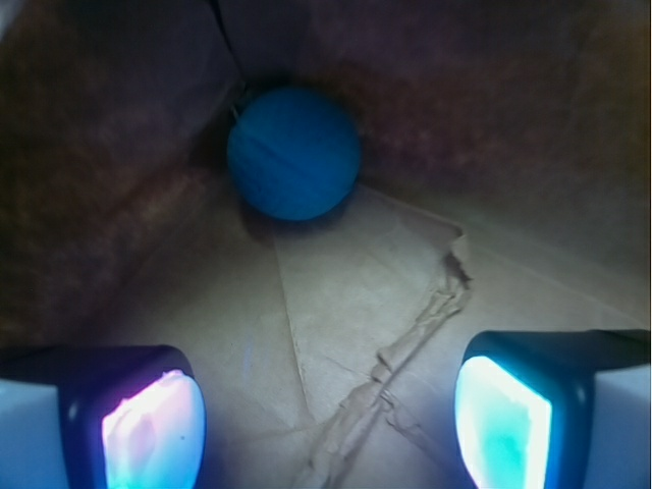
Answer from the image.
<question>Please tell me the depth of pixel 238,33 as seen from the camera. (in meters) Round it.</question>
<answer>Close to 0.09m.</answer>
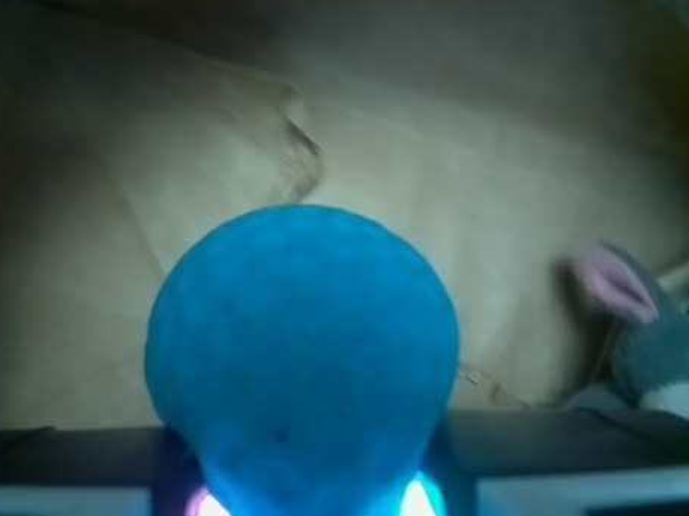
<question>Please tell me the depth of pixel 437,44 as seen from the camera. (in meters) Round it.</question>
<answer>Close to 0.14m.</answer>
